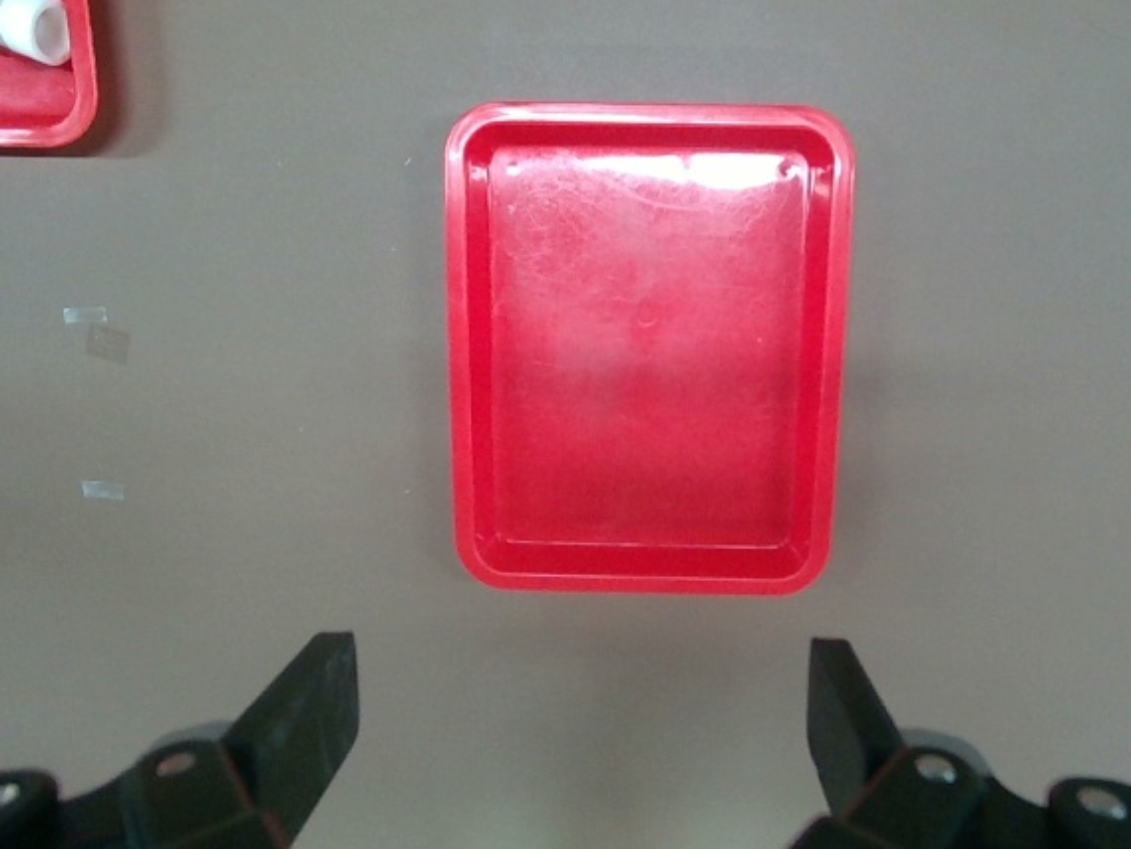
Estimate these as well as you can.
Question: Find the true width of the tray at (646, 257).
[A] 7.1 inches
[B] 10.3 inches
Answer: B

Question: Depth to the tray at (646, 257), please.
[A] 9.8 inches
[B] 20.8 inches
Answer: B

